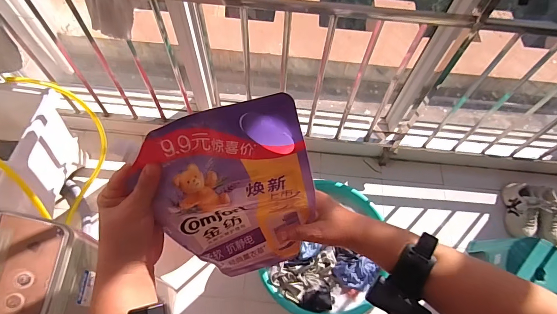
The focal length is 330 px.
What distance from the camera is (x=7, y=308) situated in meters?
0.512

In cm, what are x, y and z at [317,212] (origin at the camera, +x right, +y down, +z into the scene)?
(5.0, 7.2, 43.0)

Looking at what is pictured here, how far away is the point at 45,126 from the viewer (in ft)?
3.993

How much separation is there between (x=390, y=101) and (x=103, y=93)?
1.264 m

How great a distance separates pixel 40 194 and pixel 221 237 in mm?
1196

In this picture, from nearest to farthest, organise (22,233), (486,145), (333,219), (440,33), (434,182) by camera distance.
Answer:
1. (333,219)
2. (22,233)
3. (440,33)
4. (486,145)
5. (434,182)

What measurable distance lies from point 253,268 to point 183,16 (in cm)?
92.4

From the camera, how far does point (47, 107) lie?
4.012 feet

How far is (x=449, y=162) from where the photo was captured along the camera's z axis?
1.581 metres

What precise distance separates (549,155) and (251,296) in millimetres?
1416

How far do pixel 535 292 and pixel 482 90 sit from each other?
1.843 metres

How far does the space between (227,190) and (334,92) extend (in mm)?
1626

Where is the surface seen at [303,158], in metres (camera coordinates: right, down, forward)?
(0.025, 0.001, 0.340)

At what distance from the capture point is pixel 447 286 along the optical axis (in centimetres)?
37.6

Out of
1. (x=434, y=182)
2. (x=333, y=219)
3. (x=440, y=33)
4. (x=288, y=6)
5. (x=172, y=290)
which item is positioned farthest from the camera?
(x=288, y=6)

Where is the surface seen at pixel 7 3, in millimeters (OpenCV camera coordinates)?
(-1165, -659, 1431)

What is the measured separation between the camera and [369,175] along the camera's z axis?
1.636 meters

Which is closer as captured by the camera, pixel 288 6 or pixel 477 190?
pixel 477 190

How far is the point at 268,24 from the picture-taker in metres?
1.799

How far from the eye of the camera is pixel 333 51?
1.866 m

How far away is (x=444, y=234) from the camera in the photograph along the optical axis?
1.500 metres

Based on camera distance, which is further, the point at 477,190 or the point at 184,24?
the point at 477,190

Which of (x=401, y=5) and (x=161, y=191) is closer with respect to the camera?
(x=161, y=191)
